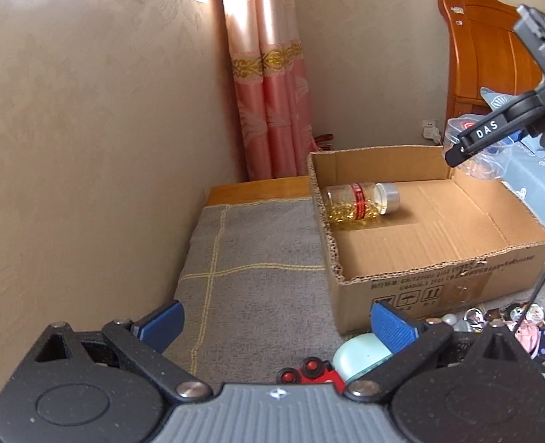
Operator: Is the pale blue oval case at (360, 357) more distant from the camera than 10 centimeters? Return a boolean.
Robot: True
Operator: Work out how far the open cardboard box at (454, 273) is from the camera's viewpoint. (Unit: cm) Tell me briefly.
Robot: Close to 21.1 centimeters.
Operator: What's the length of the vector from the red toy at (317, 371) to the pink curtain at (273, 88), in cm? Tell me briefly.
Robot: Around 62.6 centimeters.
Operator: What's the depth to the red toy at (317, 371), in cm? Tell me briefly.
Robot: Around 20.6 centimeters.
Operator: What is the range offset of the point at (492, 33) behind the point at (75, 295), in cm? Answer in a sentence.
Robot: Depth difference is 67.7 centimeters.
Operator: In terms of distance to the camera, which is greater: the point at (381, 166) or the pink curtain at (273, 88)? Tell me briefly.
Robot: the pink curtain at (273, 88)
